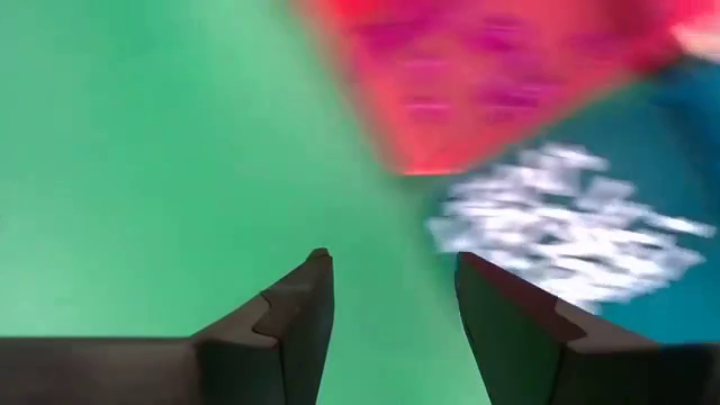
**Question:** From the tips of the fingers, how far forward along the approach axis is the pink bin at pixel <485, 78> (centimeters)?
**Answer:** 16.9 centimeters

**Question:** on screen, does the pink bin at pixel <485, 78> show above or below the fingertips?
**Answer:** above

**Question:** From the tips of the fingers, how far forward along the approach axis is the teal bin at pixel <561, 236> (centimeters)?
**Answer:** 12.4 centimeters

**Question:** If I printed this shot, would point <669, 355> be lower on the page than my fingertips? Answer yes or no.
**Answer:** yes

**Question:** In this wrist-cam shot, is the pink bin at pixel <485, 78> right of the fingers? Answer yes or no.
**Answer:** yes

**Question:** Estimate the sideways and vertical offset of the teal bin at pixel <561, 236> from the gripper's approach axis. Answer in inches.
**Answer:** 4.9 inches to the right, 2.0 inches down

